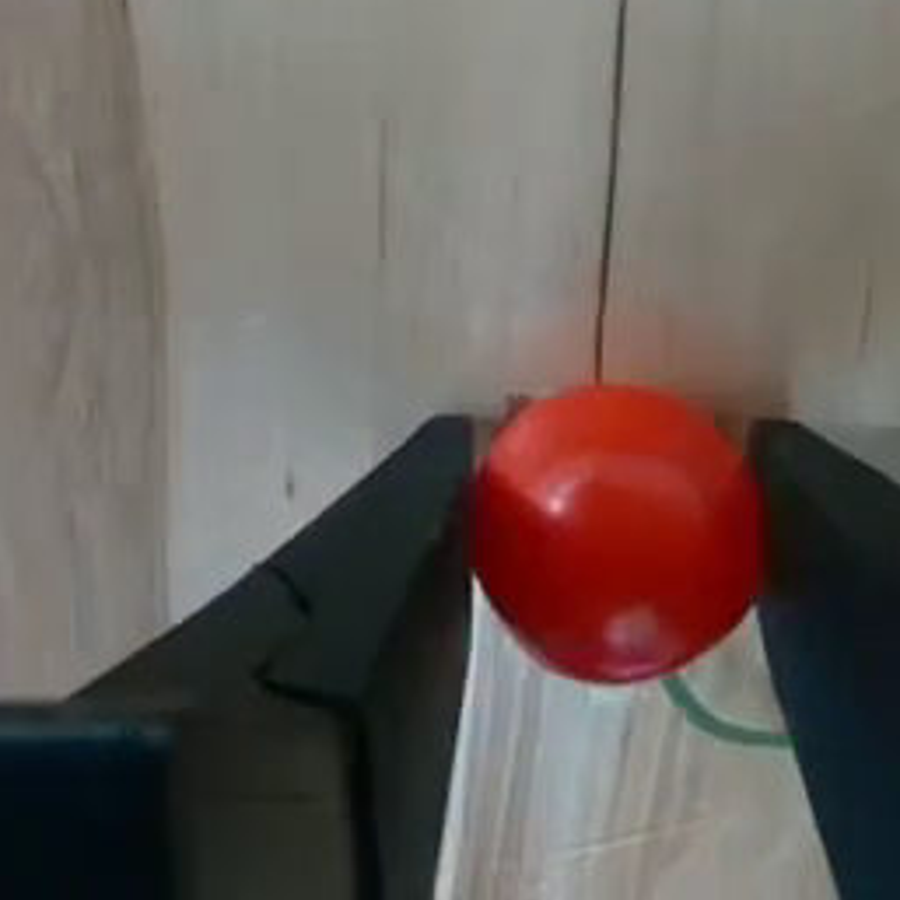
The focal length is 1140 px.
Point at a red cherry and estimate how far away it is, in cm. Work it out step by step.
Position in the image: (614, 513)
Edge pixels: (616, 386), (616, 681)
Span in pixels = 681 − 386 = 295 px
Actual span ≈ 2.4 cm
Distance = focal length × actual span ÷ span in pixels = 1140 × 2.4 ÷ 295 = 9.3 cm
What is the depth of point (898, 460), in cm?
10.9
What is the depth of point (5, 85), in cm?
9.3
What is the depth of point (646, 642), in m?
0.091
